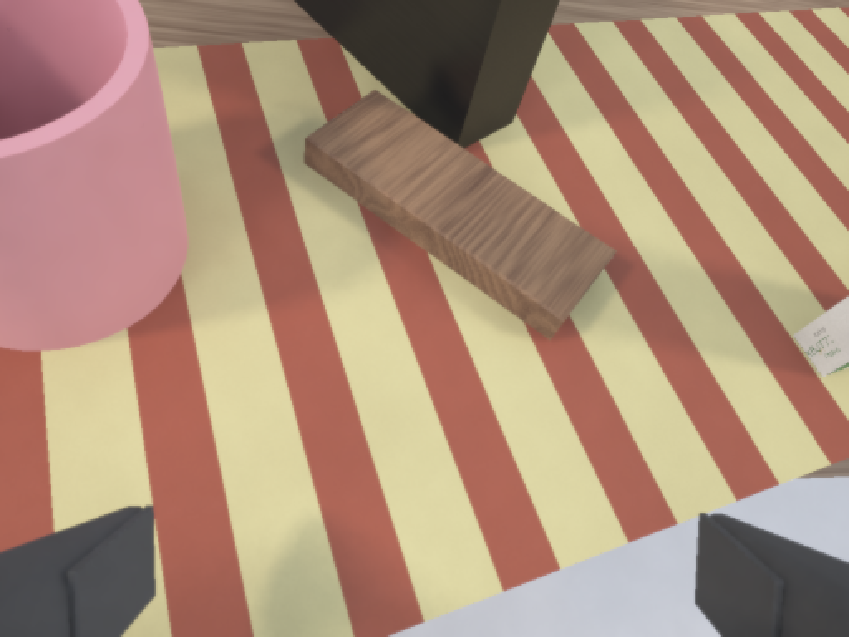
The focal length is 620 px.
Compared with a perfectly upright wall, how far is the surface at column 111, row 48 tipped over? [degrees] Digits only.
0
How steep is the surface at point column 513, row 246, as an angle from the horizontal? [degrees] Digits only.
0
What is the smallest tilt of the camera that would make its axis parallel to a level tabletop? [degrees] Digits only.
58
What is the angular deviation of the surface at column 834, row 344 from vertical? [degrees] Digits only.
0
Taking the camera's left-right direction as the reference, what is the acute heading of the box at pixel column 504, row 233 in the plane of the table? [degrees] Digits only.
37
